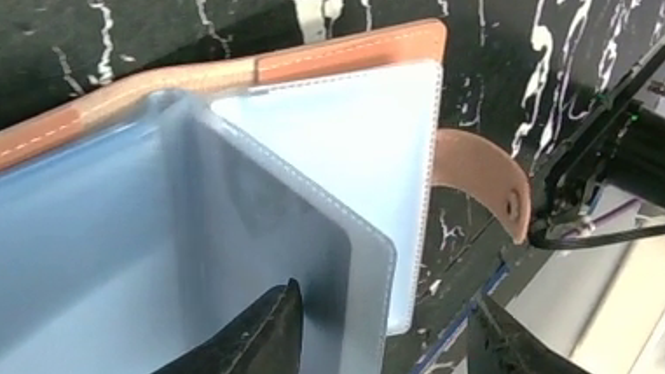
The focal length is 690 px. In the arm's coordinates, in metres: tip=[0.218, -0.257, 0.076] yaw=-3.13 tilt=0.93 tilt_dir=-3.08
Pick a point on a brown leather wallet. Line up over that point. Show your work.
Brown leather wallet: at (388, 48)
Spot straight below the gripper: (191, 179)
Gap right in the picture ≈ 0.061 m
Gap up in the picture ≈ 0.013 m
Picture right, in the arm's axes = (cos(yaw), sin(yaw)) = (cos(-3.13), sin(-3.13)) = (-1.000, -0.012)
Picture up, in the arm's axes = (-sin(yaw), cos(yaw)) = (0.012, -1.000)
Move = gap right × picture right + gap up × picture up = 0.061 × (-1.000, -0.012) + 0.013 × (0.012, -1.000) = (-0.061, -0.014) m
New position = tip + move = (0.218, -0.257) + (-0.061, -0.014) = (0.157, -0.271) m
Distance to move = √((-0.061)² + (-0.014)²) = 0.063 m
Lined up already (within 0.02 m)? 0.063 ≥ 0.02, so no
